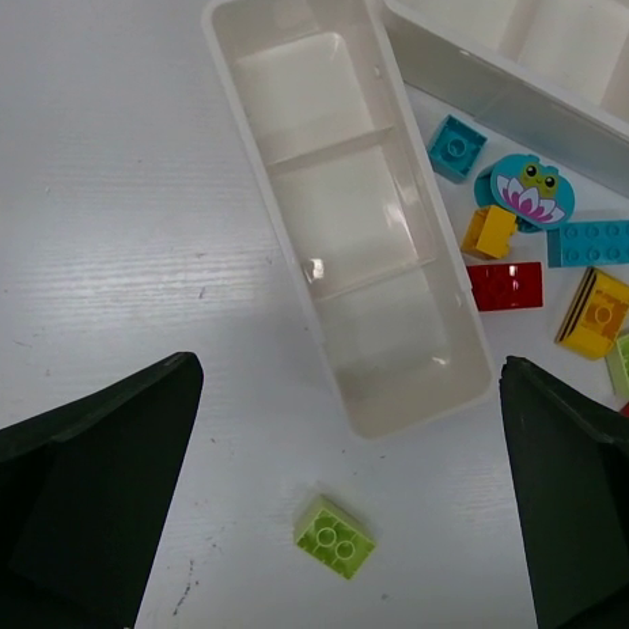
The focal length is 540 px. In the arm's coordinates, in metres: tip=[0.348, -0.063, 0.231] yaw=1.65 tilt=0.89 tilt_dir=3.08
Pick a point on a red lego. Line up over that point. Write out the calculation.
Red lego: at (500, 285)
Where the gripper would land: (300, 331)
Error right in the picture ≈ 0.135 m
Error up in the picture ≈ 0.032 m
Picture right, in the arm's axes = (cos(yaw), sin(yaw)) = (cos(1.65), sin(1.65)) = (-0.079, 0.997)
Picture up, in the arm's axes = (-sin(yaw), cos(yaw)) = (-0.997, -0.079)
Move = error right × picture right + error up × picture up = 0.135 × (-0.079, 0.997) + 0.032 × (-0.997, -0.079) = (-0.043, 0.132) m
Goal = tip + move = (0.348, -0.063) + (-0.043, 0.132) = (0.305, 0.069) m
Length of the move = √((-0.043)² + 0.132²) = 0.139 m
Lined up before the move (within 0.02 m)? 0.139 ≥ 0.02, so no
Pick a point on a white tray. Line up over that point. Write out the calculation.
White tray: at (300, 48)
Where the gripper would land: (300, 331)
Error right in the picture ≈ -0.002 m
Error up in the picture ≈ 0.189 m
Picture right, in the arm's axes = (cos(yaw), sin(yaw)) = (cos(1.65), sin(1.65)) = (-0.079, 0.997)
Picture up, in the arm's axes = (-sin(yaw), cos(yaw)) = (-0.997, -0.079)
Move = error right × picture right + error up × picture up = -0.002 × (-0.079, 0.997) + 0.189 × (-0.997, -0.079) = (-0.188, -0.017) m
Goal = tip + move = (0.348, -0.063) + (-0.188, -0.017) = (0.160, -0.080) m
Length of the move = √((-0.188)² + (-0.017)²) = 0.189 m
Lined up before the move (within 0.02 m)? 0.189 ≥ 0.02, so no
